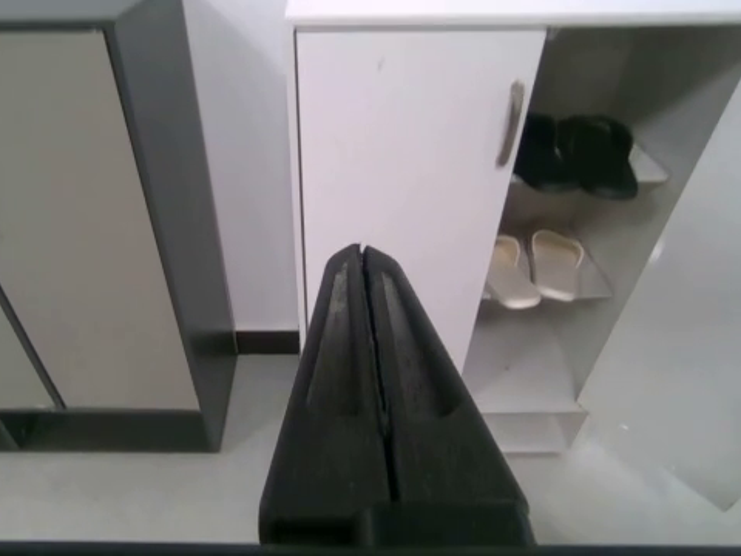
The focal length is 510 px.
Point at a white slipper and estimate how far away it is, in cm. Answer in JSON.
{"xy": [558, 249], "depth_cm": 80.6}
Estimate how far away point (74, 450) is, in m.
0.94
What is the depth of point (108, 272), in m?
0.64
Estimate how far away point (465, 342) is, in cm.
71.5
